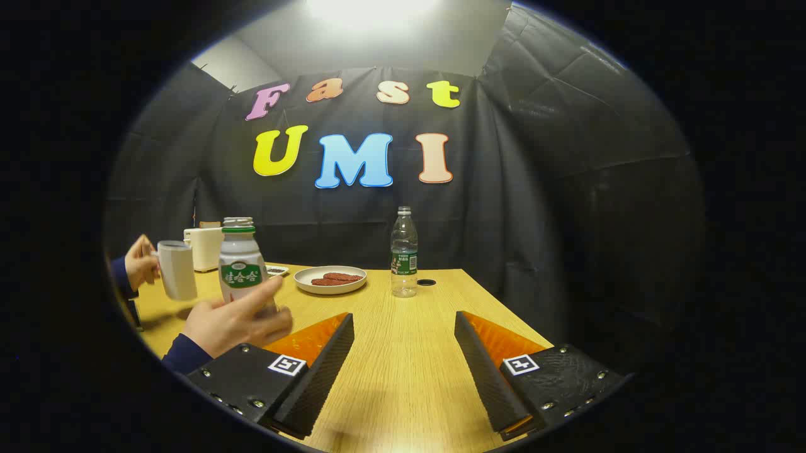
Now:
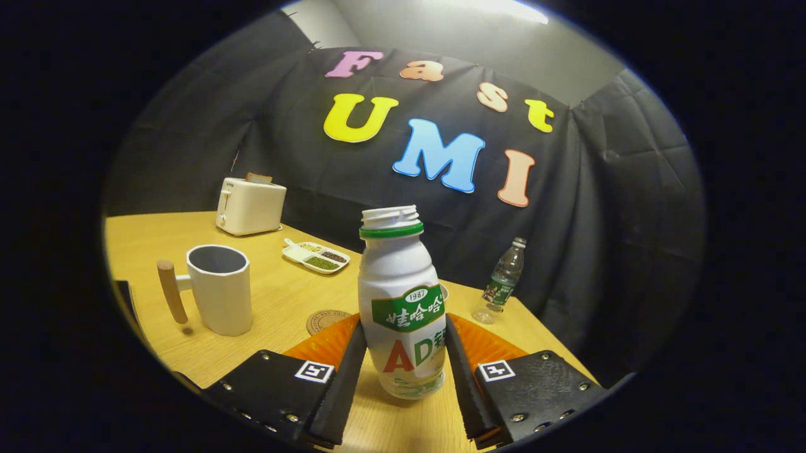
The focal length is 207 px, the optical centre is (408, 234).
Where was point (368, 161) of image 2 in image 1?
[294, 186]
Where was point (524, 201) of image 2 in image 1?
[447, 176]
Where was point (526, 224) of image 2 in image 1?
[457, 197]
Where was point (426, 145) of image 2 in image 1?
[339, 156]
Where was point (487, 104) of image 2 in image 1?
[387, 101]
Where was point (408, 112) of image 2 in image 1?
[318, 132]
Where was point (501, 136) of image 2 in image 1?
[408, 125]
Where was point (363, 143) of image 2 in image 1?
[287, 172]
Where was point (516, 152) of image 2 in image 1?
[427, 135]
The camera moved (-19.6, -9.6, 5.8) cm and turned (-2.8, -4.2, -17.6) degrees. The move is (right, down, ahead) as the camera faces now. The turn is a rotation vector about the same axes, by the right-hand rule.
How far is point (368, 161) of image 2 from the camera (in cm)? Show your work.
Same point in image 1: (294, 186)
Lens distortion: too large to triangulate
Estimated depth ≈ 82.3 cm
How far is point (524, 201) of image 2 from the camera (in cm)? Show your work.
Same point in image 1: (447, 176)
Lens distortion: too large to triangulate
Estimated depth ≈ 85.3 cm
